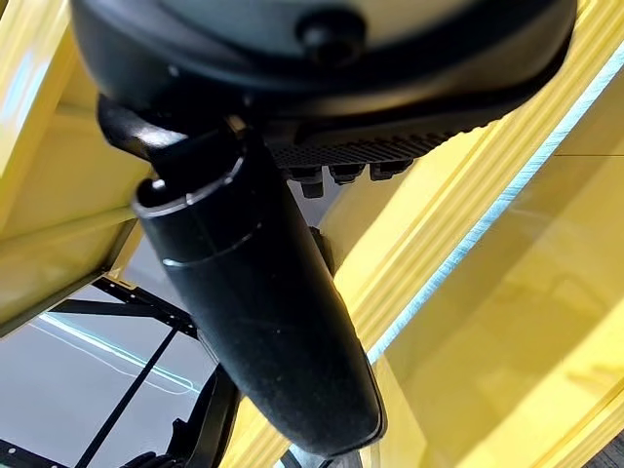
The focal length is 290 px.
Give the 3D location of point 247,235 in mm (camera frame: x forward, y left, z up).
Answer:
(61, 14, 1)

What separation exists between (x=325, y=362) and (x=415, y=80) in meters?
0.07

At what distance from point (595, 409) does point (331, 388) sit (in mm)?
505

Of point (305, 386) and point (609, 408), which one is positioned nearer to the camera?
point (305, 386)

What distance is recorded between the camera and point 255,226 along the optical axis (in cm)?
6.1

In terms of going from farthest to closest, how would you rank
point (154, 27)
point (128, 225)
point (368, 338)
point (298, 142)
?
point (128, 225), point (368, 338), point (298, 142), point (154, 27)

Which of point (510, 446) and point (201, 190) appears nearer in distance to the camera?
point (201, 190)

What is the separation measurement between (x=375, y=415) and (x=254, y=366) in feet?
0.14

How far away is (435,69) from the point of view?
5.0 centimetres

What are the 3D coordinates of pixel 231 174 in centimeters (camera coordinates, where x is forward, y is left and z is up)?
(5.7, 1.6, 1.3)

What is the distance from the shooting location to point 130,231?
0.69 meters

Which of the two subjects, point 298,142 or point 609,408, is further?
point 609,408

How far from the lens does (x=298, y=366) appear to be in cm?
7.3

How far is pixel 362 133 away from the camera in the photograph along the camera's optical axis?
0.210 feet

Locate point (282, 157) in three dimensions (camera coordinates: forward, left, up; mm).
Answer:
(77, 8, 22)

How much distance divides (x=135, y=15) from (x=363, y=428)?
10.6cm

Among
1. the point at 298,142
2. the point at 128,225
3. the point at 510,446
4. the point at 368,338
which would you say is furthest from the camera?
the point at 128,225

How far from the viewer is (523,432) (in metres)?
0.43

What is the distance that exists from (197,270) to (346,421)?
6.0 cm

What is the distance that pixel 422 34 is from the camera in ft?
0.15

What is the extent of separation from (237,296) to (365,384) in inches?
1.85

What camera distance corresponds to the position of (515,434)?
43.9 centimetres

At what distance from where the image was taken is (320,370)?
0.07m
